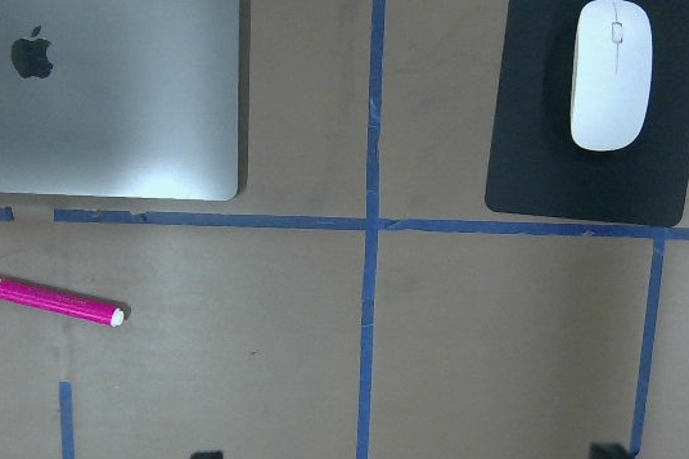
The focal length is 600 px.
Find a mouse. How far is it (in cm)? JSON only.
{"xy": [615, 39], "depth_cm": 44.3}
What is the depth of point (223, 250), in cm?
48.0
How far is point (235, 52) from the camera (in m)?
0.450
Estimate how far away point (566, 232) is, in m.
0.488
